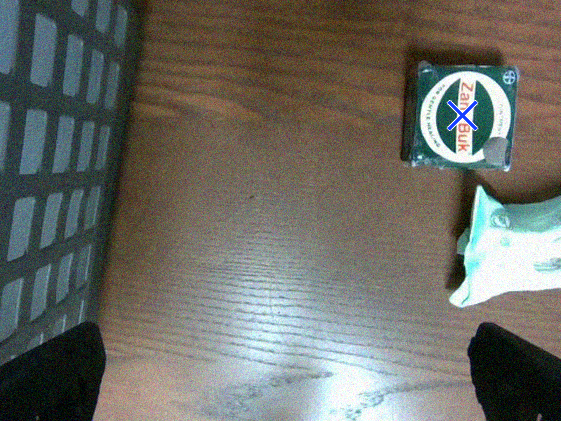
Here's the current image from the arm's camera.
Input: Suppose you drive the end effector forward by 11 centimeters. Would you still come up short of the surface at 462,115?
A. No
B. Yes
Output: B.
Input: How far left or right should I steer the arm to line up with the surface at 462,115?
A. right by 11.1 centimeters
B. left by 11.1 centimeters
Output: A.
